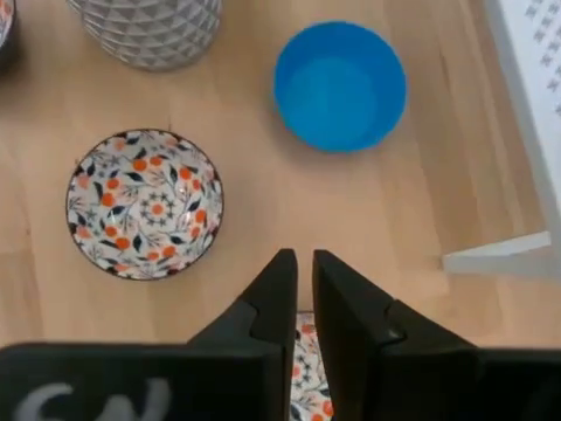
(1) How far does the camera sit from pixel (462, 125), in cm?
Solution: In this image, the depth of pixel (462, 125) is roughly 39.6cm.
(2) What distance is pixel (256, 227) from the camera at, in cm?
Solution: The camera is separated from pixel (256, 227) by 36.1cm.
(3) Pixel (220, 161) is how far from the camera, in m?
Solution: Along the camera's viewing axis, pixel (220, 161) is 0.364m out.
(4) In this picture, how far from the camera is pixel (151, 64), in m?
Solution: From where the picture was taken, pixel (151, 64) is about 0.346m away.
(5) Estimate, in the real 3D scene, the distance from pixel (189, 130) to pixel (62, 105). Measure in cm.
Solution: Pixel (62, 105) lies at a distance from pixel (189, 130) of about 12.2cm.
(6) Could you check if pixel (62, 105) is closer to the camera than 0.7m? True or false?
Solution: true
